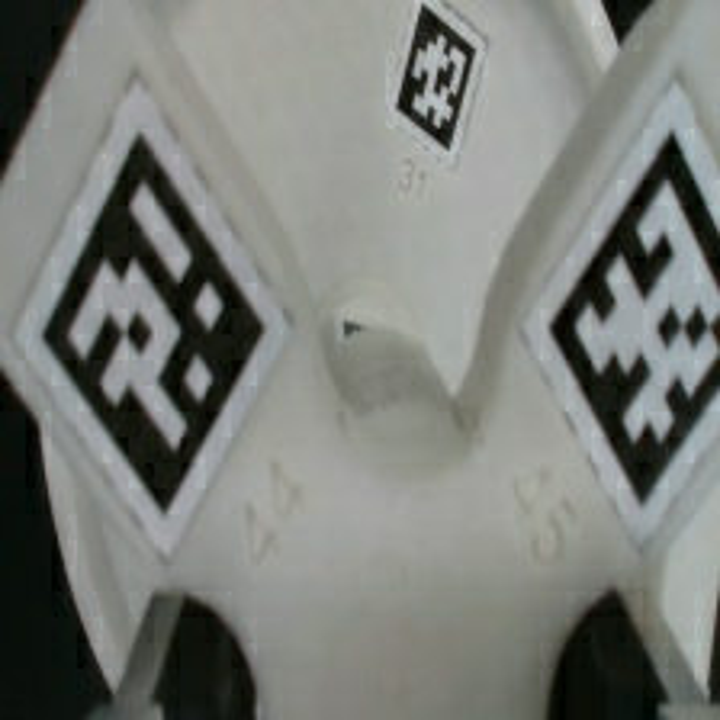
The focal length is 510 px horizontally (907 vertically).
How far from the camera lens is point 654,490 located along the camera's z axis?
6.1 cm

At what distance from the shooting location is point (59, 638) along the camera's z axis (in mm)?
183

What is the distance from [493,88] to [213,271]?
136 millimetres

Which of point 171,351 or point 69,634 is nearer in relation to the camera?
point 171,351

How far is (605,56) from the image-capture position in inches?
6.22

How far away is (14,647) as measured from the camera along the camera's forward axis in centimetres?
18.2

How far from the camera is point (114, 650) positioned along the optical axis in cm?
17.3

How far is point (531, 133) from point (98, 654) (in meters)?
0.176

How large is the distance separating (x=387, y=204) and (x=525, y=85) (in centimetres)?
5.1

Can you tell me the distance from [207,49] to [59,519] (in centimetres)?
9.7

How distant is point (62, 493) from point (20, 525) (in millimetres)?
27

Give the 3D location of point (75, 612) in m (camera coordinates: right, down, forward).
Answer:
(-0.104, 0.052, 0.182)

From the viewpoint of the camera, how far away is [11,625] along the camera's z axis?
0.594 ft

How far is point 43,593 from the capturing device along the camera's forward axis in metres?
0.181

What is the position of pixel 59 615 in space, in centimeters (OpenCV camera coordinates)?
(-10.9, 5.3, 18.2)

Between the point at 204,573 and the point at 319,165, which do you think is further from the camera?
the point at 319,165

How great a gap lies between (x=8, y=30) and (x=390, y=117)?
0.121 m

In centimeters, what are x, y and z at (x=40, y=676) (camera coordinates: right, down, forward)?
(-11.8, 6.6, 18.4)

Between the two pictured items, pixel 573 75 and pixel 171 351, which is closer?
pixel 171 351

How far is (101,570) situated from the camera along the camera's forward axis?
17.3 centimetres

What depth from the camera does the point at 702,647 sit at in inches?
6.72
